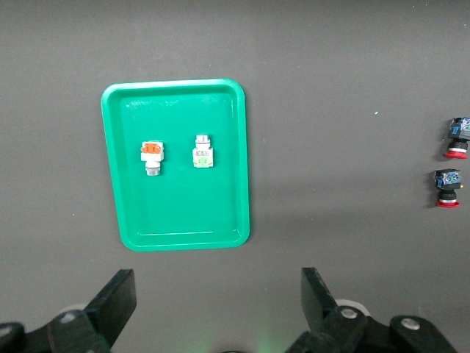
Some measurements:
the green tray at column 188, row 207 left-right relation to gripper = left
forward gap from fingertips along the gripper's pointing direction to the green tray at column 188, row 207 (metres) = 0.431
